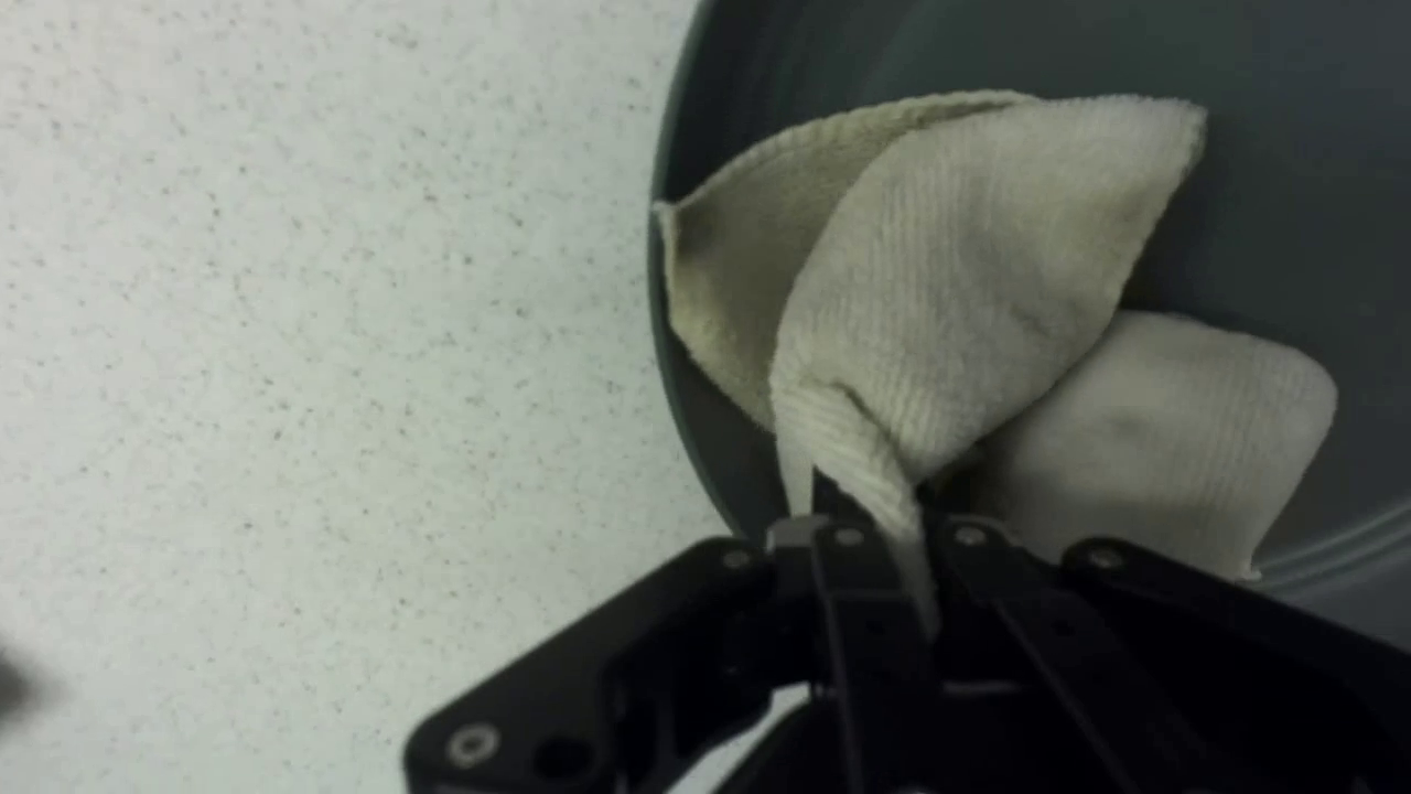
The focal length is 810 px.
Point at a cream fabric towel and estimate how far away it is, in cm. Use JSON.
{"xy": [967, 268], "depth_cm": 15.8}
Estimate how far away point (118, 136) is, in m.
0.20
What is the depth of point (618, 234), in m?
0.20
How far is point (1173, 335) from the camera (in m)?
0.18
